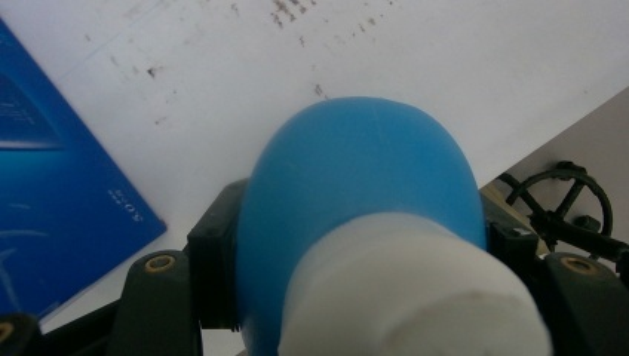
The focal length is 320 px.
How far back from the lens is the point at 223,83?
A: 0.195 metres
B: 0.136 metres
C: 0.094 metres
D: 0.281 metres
D

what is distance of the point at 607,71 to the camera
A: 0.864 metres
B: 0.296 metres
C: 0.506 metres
B

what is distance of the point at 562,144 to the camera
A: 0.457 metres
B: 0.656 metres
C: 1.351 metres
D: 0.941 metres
D

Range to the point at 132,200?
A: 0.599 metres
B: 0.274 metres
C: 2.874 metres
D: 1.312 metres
B

